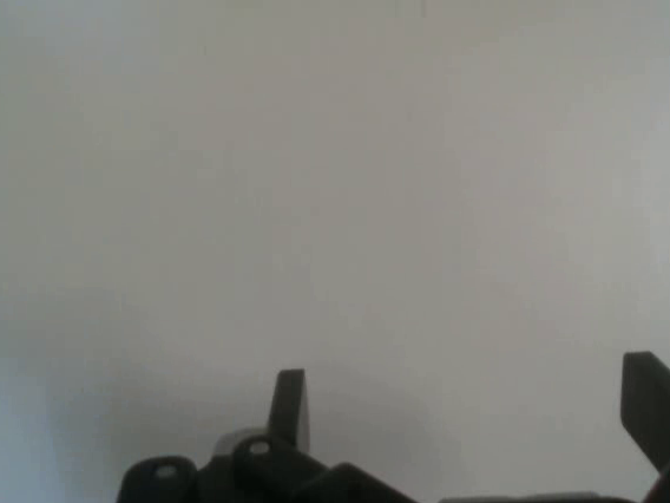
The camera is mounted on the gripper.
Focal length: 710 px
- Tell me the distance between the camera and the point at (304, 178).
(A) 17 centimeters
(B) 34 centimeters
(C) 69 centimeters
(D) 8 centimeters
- (B) 34 centimeters
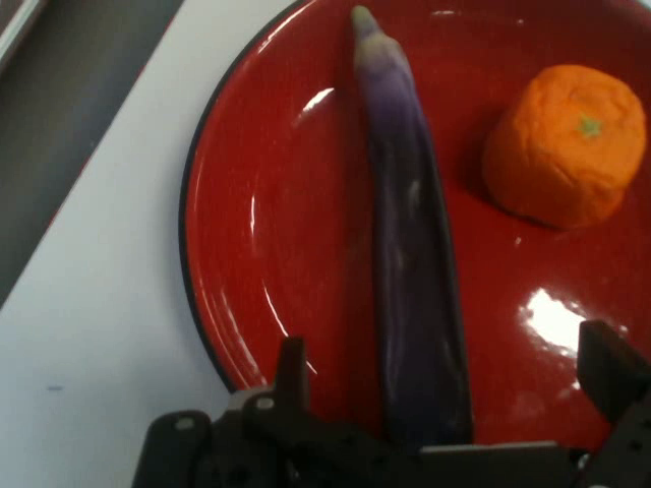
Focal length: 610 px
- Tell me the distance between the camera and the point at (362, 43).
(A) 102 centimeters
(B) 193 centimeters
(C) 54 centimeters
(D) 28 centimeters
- (D) 28 centimeters
